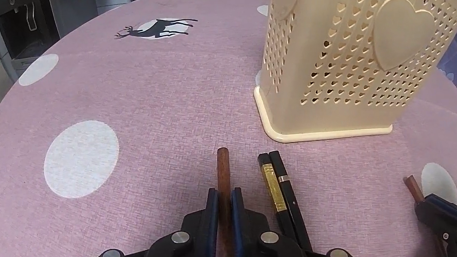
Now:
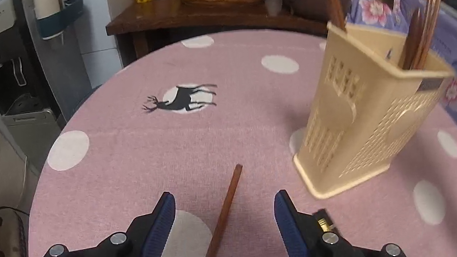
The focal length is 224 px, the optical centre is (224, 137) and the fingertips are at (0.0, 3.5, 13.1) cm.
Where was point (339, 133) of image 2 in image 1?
[288, 21]
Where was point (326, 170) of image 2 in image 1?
[279, 88]
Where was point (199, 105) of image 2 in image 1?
[170, 33]
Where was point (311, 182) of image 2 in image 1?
[269, 116]
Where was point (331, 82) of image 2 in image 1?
out of view
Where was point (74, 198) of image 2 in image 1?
[24, 107]
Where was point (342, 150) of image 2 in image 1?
[291, 45]
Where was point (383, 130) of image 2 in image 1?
[359, 23]
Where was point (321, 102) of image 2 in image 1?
out of view
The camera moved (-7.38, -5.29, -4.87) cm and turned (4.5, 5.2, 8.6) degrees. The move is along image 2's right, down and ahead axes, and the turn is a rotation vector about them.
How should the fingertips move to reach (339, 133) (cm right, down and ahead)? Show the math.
Same point in image 1: (288, 21)
Lens distortion: too large to triangulate
Depth by eye ≈ 15.7 cm
Right of the camera ≈ 8.8 cm
Down from the camera ≈ -0.3 cm
Offset = (right, down, depth) - fingertips = (8.8, -0.3, 15.7) - (0.0, 3.5, 13.1) = (8.8, -3.8, 2.6) cm
Would the fingertips close on that exact spot? no
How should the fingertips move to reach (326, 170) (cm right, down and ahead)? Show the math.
Same point in image 1: (279, 88)
Lens distortion: too large to triangulate
Depth by eye ≈ 18.6 cm
Right of the camera ≈ 9.1 cm
Down from the camera ≈ 2.9 cm
Offset = (right, down, depth) - fingertips = (9.1, 2.9, 18.6) - (0.0, 3.5, 13.1) = (9.1, -0.6, 5.5) cm
Would the fingertips close on that exact spot? no
